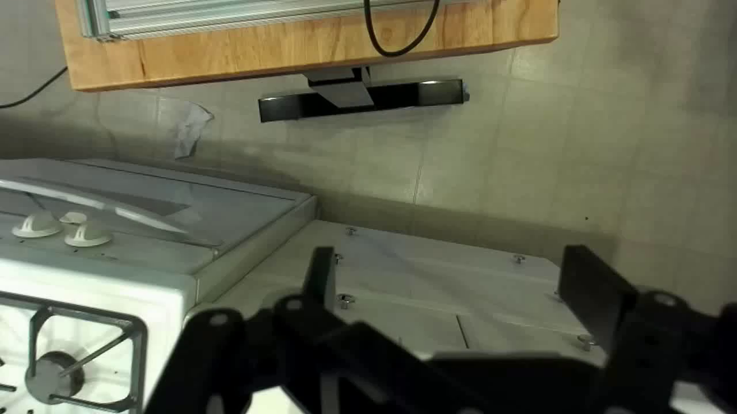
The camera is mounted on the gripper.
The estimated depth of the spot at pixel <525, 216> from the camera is 1.37 m.
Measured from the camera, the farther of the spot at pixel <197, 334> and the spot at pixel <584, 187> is the spot at pixel <584, 187>.
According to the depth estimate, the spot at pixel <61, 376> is 0.55 m from the camera.
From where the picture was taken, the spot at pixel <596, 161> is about 1.33 m away.
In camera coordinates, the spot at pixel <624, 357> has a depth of 0.09 m.
